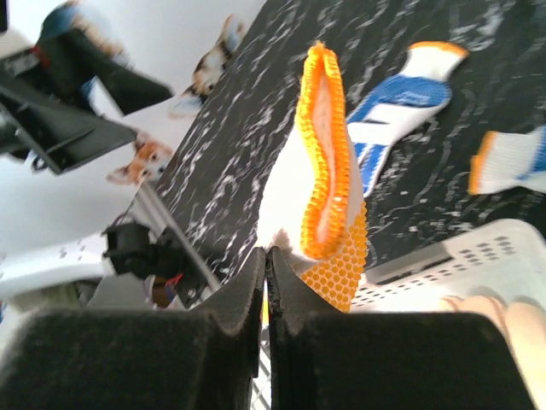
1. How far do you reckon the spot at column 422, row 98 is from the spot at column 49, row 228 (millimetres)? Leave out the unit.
856
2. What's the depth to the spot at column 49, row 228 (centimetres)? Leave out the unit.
81.2
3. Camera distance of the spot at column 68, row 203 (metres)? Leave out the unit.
0.808
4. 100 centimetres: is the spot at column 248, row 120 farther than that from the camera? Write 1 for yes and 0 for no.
0
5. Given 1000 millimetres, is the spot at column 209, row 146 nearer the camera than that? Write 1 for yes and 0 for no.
1
